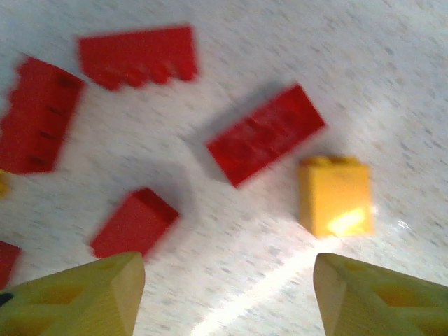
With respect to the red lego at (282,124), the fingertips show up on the left side of the frame.
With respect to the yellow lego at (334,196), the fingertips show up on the left side of the frame.
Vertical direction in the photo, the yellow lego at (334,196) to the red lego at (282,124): up.
